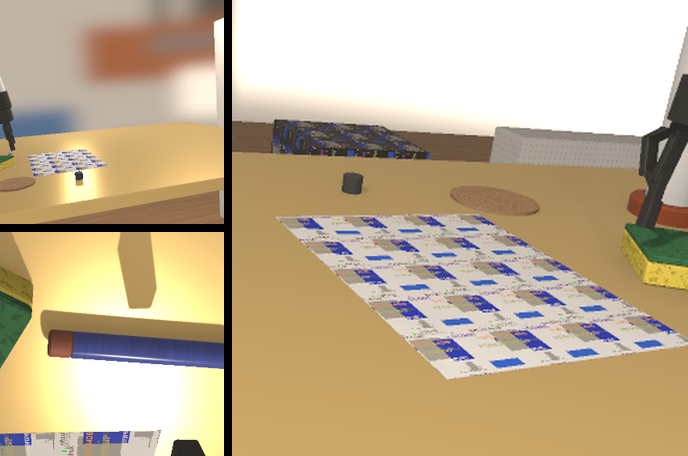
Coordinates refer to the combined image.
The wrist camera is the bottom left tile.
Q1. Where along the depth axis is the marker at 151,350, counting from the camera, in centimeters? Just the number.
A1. 17.8

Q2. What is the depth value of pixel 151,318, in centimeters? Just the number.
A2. 18.2

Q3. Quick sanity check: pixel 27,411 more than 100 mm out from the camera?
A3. Yes.

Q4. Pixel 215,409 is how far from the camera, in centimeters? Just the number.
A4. 22.6

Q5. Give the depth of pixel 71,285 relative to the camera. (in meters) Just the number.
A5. 0.165

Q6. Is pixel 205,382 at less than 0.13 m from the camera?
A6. No.

